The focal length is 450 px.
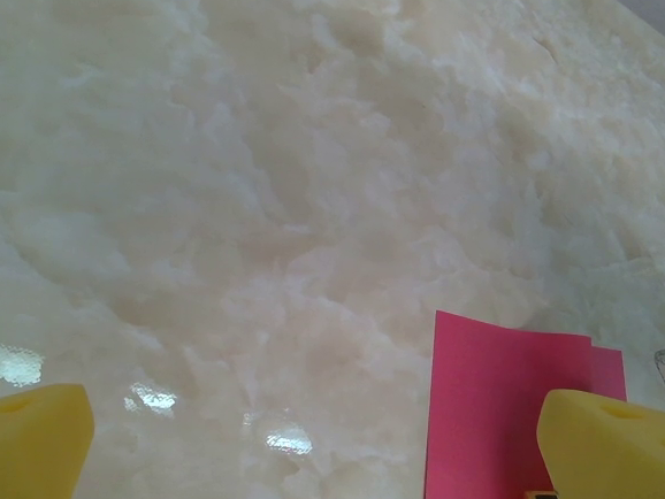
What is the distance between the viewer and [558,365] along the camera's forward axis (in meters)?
0.287

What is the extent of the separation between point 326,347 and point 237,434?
0.056 meters

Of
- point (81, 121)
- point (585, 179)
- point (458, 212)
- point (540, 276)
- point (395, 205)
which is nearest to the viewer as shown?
point (81, 121)

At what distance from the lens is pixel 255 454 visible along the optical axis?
0.193m

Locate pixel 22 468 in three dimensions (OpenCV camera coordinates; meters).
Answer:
(-0.050, 0.036, 0.071)

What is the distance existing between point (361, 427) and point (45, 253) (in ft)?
0.520

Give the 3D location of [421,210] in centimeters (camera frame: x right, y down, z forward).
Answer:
(5.1, -2.2, 26.4)

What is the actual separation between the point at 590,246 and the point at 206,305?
0.898 feet

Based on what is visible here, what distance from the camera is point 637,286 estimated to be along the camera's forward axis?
0.342m

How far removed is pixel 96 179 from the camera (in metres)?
0.187

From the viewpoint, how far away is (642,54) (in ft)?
1.403

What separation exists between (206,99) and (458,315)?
17.8 centimetres

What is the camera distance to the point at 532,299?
0.289 metres

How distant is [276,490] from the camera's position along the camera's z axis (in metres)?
0.194

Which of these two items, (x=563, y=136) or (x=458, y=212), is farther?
(x=563, y=136)

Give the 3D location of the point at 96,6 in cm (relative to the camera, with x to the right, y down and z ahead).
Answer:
(-11.0, -11.4, 20.3)

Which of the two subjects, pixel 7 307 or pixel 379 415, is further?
pixel 379 415

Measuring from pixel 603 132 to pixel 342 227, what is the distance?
0.262 m

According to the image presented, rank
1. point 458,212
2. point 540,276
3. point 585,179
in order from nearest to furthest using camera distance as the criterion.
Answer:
point 458,212 < point 540,276 < point 585,179

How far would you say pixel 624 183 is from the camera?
1.198 feet

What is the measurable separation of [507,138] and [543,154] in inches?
1.35

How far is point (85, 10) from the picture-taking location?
201mm

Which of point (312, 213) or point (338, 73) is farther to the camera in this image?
point (338, 73)
